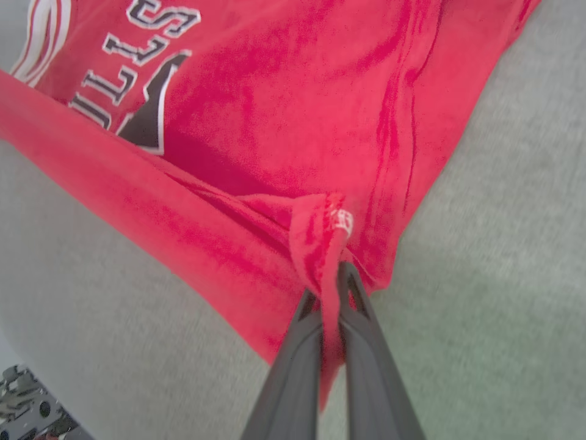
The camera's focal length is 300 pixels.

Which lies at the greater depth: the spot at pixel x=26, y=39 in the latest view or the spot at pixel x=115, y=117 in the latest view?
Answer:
spot at pixel x=26, y=39 in the latest view
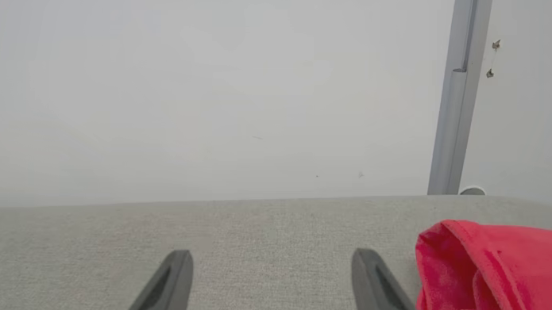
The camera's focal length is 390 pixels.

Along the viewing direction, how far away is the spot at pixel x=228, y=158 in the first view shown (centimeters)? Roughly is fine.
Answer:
18
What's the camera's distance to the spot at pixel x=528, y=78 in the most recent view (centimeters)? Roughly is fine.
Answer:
56
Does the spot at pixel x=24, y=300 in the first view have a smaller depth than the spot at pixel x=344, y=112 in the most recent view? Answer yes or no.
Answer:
yes
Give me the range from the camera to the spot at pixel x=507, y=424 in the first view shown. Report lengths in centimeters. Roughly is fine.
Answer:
12
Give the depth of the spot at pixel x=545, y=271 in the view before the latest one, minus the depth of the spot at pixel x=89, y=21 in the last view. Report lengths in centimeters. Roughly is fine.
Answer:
-38
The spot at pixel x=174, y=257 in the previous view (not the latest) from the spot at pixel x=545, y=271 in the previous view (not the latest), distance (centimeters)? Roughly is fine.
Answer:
19
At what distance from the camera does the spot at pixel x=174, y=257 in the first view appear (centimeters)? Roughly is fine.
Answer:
18
